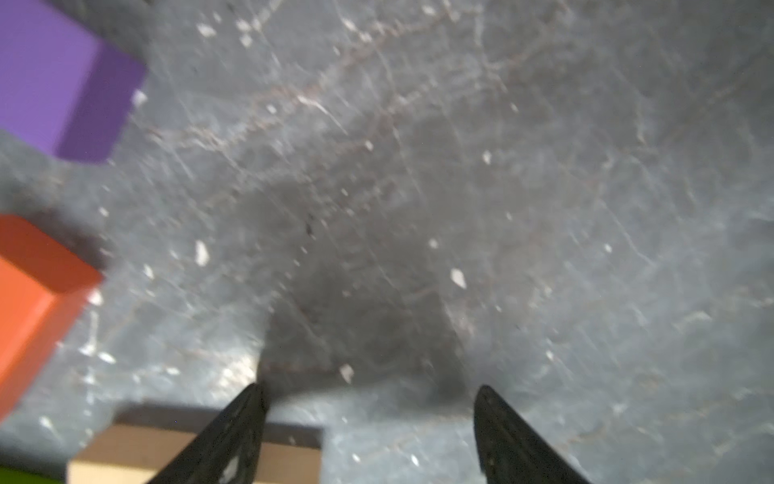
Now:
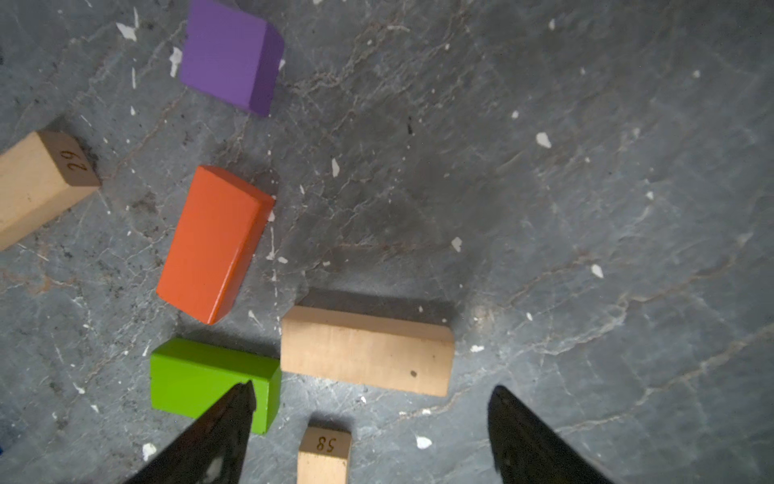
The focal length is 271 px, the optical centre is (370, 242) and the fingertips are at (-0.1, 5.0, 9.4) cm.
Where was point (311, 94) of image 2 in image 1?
[180, 152]
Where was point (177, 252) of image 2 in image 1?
out of view
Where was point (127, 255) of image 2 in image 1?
out of view
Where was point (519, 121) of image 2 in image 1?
[436, 252]
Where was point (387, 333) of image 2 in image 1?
out of view
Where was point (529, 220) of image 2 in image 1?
[431, 360]
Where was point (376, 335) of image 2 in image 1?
out of view
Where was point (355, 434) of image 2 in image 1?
out of view
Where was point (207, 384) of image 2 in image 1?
out of view
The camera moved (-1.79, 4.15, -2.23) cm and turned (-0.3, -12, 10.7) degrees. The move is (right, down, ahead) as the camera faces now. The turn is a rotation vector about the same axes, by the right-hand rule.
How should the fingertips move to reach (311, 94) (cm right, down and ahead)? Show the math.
In image 1: (180, 152)
Lens distortion: small
Without the rotation = (180, 152) rotated by (0.3, 12, -10.7) degrees = (243, 189)
Shift in y = 189 - 94 = 95 px
Pixels from centre = 189 - 242 = -53 px
Depth = (focal length · move down - pixels from centre · move ahead) / shift = (271 · 4.15 - (-53) · (-2.23)) / 95 = (1124.65 - 118.19) / 95 = 1006.46 / 95 = 10.6 cm
Right of the camera ≈ -2.3 cm
Down from the camera ≈ -5.5 cm
From the fingertips = (right, down, depth) - fingertips = (-2.3, -5.5, 10.6) - (-0.1, 5.0, 9.4) = (-2.2, -10.5, 1.2) cm
Would closing now pinch that exact spot? no
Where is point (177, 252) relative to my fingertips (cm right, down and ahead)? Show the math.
In image 1: out of view, so can't triangulate
Depth ≈ 11.8 cm
Right of the camera = (x - centre x) · depth / focal length = (177 - 370) · 11.8 / 271 = -8.4 cm
Down from the camera = (y - centre y) · depth / focal length = (252 - 242) · 11.8 / 271 = 0.4 cm
From the fingertips = (right, down, depth) - fingertips = (-8.4, 0.4, 11.8) - (-0.1, 5.0, 9.4) = (-8.3, -4.6, 2.4) cm
Would closing now pinch that exact spot? no
